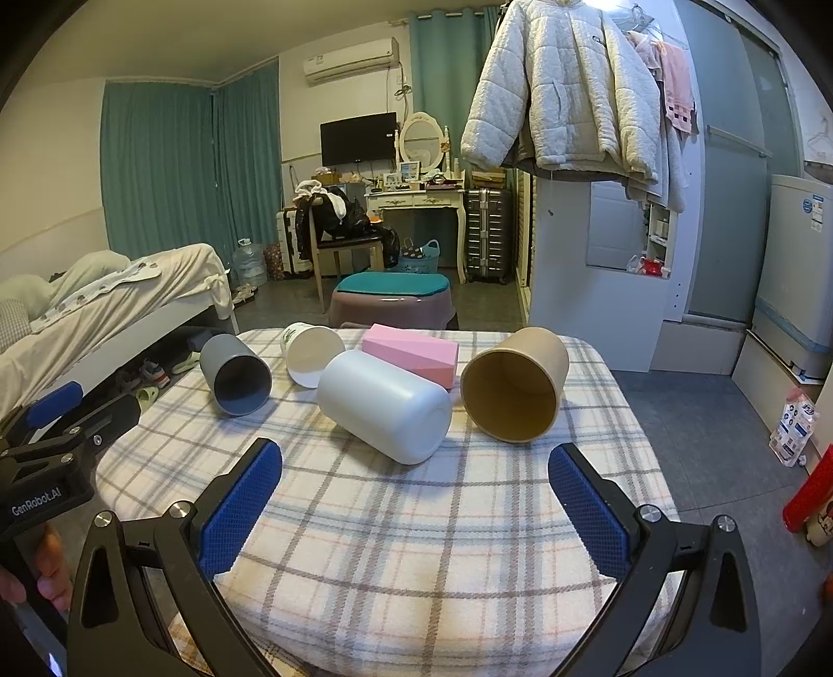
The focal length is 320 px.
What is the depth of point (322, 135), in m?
2.394
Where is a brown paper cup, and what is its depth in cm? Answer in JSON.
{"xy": [513, 384], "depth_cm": 32.0}
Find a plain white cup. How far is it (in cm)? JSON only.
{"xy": [400, 412], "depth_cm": 22.4}
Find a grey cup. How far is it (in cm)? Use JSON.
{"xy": [238, 379], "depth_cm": 36.5}
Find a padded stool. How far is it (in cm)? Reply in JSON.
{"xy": [394, 299], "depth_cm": 77.0}
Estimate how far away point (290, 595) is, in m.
0.149
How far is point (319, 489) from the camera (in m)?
0.232
